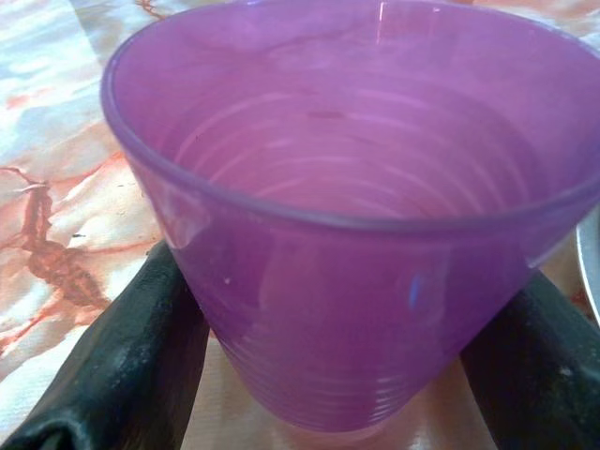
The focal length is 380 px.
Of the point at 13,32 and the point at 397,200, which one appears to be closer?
the point at 397,200

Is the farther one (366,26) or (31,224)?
(31,224)

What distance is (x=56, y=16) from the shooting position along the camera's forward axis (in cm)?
35.6

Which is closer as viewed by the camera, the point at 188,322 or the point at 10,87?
the point at 188,322

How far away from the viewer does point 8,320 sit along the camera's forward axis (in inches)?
4.89

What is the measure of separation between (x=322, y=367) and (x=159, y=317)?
27 millimetres

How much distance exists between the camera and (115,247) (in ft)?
0.466

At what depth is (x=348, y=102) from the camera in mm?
86

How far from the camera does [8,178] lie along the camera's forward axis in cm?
18.1

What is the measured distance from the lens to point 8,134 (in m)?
0.210

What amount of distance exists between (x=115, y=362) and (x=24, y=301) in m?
0.102

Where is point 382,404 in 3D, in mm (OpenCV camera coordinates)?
(15, 37, 75)

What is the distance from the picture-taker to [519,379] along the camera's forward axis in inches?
2.43

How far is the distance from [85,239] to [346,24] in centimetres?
12.7

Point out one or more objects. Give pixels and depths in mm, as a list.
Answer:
- cup [356,206]: 104 mm

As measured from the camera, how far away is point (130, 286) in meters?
0.066

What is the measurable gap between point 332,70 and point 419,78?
1.8 centimetres

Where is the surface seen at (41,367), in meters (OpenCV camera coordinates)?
(-0.079, 0.045, 0.111)
